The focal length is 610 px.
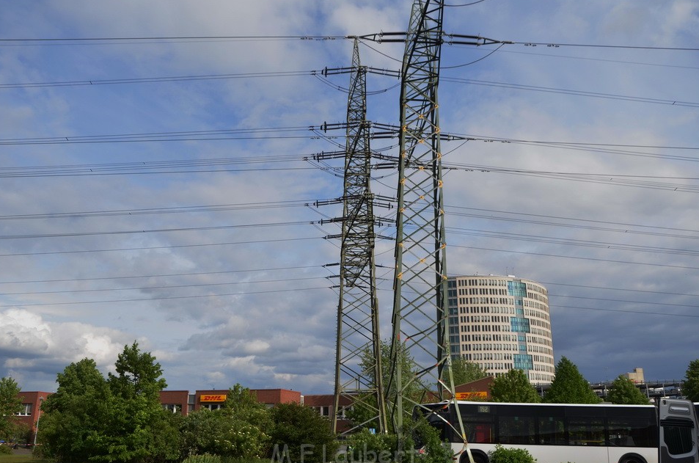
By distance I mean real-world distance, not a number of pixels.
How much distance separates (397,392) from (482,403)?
9319 mm

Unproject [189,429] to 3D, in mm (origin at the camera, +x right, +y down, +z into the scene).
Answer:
(-9257, 11465, 35119)

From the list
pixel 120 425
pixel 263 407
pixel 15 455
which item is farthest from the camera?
pixel 15 455

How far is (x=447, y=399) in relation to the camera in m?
23.0

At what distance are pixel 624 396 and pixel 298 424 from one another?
47143mm

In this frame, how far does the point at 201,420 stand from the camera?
35.3 meters

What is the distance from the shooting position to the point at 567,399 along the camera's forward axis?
5821 cm

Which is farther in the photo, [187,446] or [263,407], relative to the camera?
[263,407]

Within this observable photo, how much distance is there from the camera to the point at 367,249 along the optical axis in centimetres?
3614

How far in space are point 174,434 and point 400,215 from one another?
20.2m

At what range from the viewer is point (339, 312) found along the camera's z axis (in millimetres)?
35184

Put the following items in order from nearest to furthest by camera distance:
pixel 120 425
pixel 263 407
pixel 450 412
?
pixel 450 412 → pixel 120 425 → pixel 263 407

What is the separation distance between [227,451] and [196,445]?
213 cm

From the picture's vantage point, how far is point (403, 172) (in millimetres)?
22302

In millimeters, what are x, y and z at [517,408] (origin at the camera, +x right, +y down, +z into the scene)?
(7788, 8198, 28268)

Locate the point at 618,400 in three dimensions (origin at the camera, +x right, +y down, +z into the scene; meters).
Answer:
(29.47, 18.47, 66.83)

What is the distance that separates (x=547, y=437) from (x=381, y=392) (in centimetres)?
849

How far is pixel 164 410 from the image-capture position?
3497cm

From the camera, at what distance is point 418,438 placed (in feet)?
67.2

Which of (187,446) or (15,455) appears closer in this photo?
(187,446)

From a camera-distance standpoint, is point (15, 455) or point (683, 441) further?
point (15, 455)

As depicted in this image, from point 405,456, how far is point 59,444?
24.3 m

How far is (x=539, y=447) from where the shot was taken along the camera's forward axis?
90.9ft
